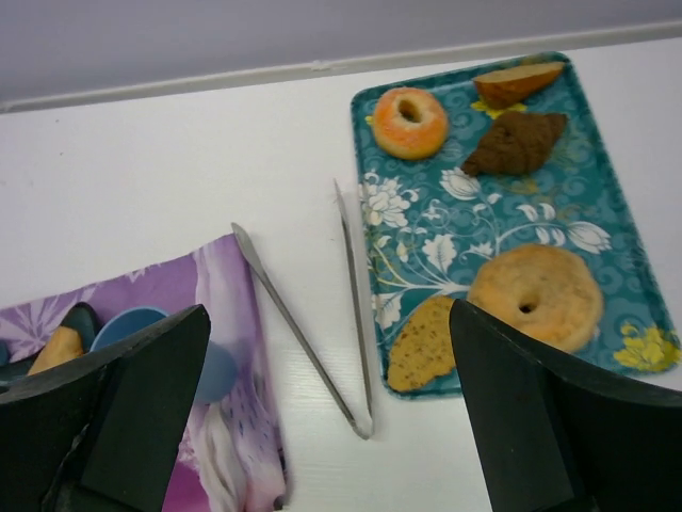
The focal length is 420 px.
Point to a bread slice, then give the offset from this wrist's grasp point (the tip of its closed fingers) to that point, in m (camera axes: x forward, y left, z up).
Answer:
(423, 344), offset (0.243, -0.080, -0.060)

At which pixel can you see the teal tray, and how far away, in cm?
[448, 229], 45.0 cm

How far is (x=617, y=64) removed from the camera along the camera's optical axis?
1.589 ft

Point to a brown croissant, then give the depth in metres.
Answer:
(518, 142), 0.424 metres

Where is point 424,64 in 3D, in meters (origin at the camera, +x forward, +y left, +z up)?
(0.543, -0.106, 0.252)

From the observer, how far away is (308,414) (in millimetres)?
414

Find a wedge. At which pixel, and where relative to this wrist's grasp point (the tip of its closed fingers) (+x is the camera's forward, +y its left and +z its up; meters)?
[519, 80], offset (0.315, -0.201, 0.218)

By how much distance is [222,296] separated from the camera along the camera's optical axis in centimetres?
46.5

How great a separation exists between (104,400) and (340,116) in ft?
1.634

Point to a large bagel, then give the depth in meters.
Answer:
(536, 294), 0.362 meters

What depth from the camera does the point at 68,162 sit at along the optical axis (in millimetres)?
601

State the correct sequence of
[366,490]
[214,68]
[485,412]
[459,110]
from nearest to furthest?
[485,412], [366,490], [459,110], [214,68]

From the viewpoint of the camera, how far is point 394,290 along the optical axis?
438 millimetres

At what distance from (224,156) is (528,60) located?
1.287ft

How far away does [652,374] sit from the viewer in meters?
0.366

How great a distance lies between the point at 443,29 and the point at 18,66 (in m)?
0.619

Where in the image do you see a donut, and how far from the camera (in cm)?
(410, 108), 48.0 cm

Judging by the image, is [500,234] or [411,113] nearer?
[500,234]

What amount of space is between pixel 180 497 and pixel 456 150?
1.513 ft

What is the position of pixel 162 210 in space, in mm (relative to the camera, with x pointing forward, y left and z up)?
(533, 230, 61)

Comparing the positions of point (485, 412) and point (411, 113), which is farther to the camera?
point (411, 113)

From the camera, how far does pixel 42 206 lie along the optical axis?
1.900 ft

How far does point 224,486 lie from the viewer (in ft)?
1.305
